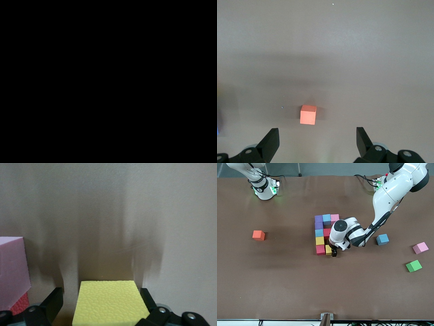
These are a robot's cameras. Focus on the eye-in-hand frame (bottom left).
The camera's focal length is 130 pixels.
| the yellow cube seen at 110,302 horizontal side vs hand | right |
